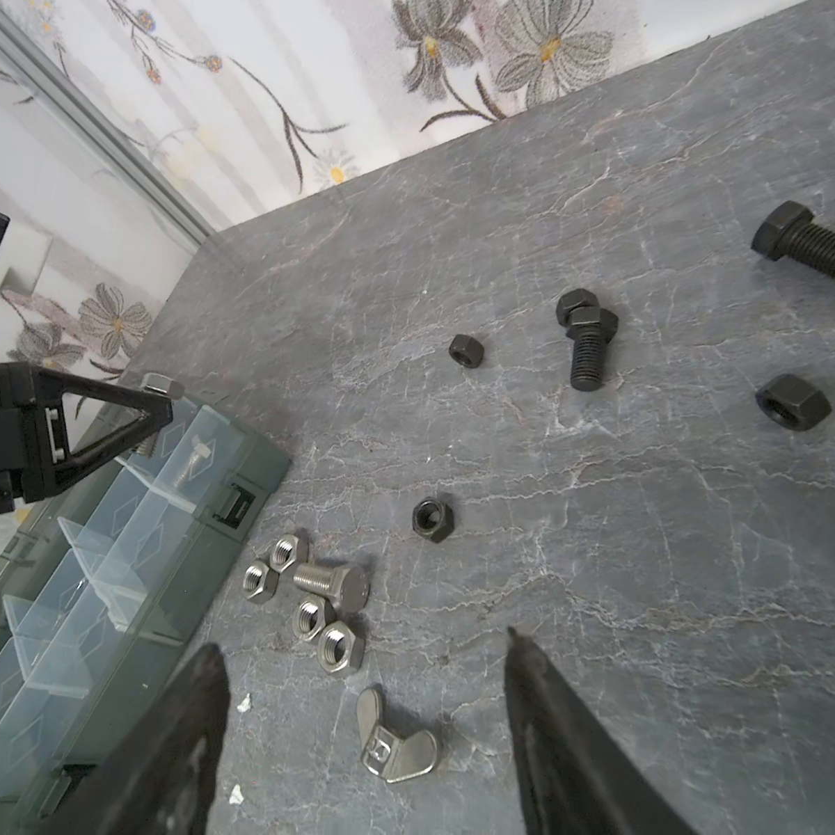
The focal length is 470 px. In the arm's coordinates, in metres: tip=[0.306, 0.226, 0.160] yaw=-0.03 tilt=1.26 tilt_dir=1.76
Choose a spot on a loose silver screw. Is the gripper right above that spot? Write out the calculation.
Loose silver screw: pixel (329, 582)
Spot straight below the gripper: (576, 755)
Gap right in the image ≈ -0.111 m
Gap up in the image ≈ 0.085 m
Image right, in the arm's axes = (cos(yaw), sin(yaw)) = (cos(-0.03), sin(-0.03)) = (1.000, -0.030)
Image up, in the arm's axes = (-sin(yaw), cos(yaw)) = (0.030, 1.000)
Move = gap right × image right + gap up × image up = -0.111 × (1.000, -0.030) + 0.085 × (0.030, 1.000) = (-0.108, 0.088) m
Goal = tip + move = (0.306, 0.226) + (-0.108, 0.088) = (0.198, 0.314) m
Length of the move = √((-0.108)² + 0.088²) = 0.139 m
Lined up (within 0.02 m)? 0.139 ≥ 0.02, so no
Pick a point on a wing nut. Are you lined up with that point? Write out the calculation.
Wing nut: pixel (393, 745)
Spot straight below the gripper: (576, 755)
Gap right in the image ≈ -0.075 m
Gap up in the image ≈ 0.007 m
Image right, in the arm's axes = (cos(yaw), sin(yaw)) = (cos(-0.03), sin(-0.03)) = (1.000, -0.030)
Image up, in the arm's axes = (-sin(yaw), cos(yaw)) = (0.030, 1.000)
Move = gap right × image right + gap up × image up = -0.075 × (1.000, -0.030) + 0.007 × (0.030, 1.000) = (-0.075, 0.009) m
Goal = tip + move = (0.306, 0.226) + (-0.075, 0.009) = (0.231, 0.235) m
Length of the move = √((-0.075)² + 0.009²) = 0.076 m
Lined up (within 0.02 m)? 0.076 ≥ 0.02, so no
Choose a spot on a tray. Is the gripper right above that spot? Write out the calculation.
Tray: pixel (205, 571)
Spot straight below the gripper: (576, 755)
Gap right in the image ≈ -0.217 m
Gap up in the image ≈ 0.114 m
Image right, in the arm's axes = (cos(yaw), sin(yaw)) = (cos(-0.03), sin(-0.03)) = (1.000, -0.030)
Image up, in the arm's axes = (-sin(yaw), cos(yaw)) = (0.030, 1.000)
Move = gap right × image right + gap up × image up = -0.217 × (1.000, -0.030) + 0.114 × (0.030, 1.000) = (-0.214, 0.121) m
Goal = tip + move = (0.306, 0.226) + (-0.214, 0.121) = (0.092, 0.347) m
Length of the move = √((-0.214)² + 0.121²) = 0.246 m
Lined up (within 0.02 m)? 0.246 ≥ 0.02, so no
